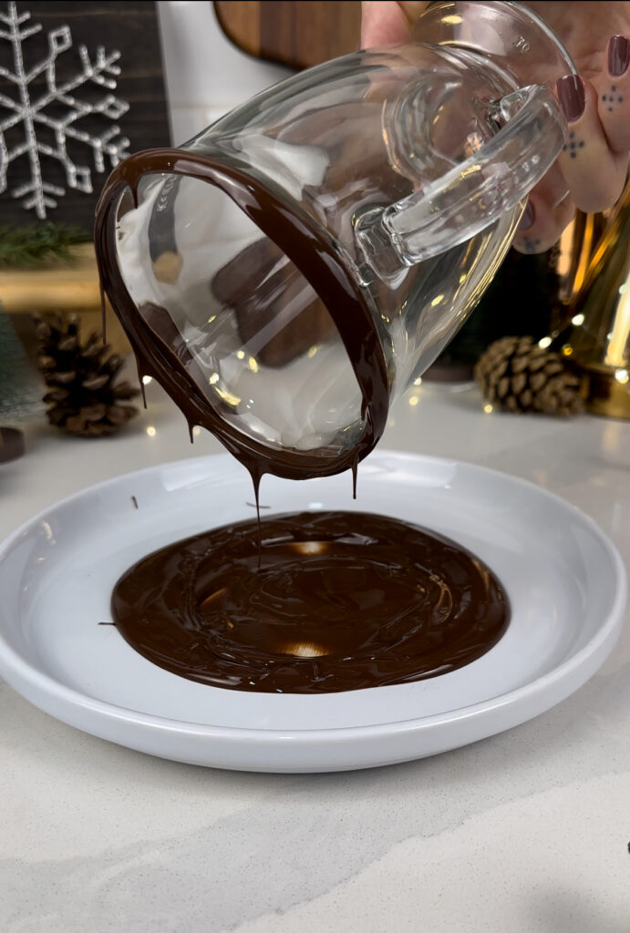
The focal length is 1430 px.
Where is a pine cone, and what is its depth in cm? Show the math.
Location: (81, 380)
Edges: (48, 318), (110, 433)
Size in the image = sqrt((110 - 48)^2 + (433 - 318)^2) = 131 px
Actual size: about 6.2 cm
Depth = focal length * actual size / size in the image = 1430 * 6.2 / 131 = 67.7 cm
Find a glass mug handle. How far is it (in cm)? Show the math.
Location: (469, 188)
Edges: (371, 266), (560, 113)
Size in the image = sqrt((560 - 371)^2 + (266 - 113)^2) = 243 px
Actual size: about 6.6 cm
Depth = focal length * actual size / size in the image = 1430 * 6.6 / 243 = 38.8 cm
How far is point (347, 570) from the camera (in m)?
0.503
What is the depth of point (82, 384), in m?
0.674
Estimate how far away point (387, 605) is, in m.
0.478
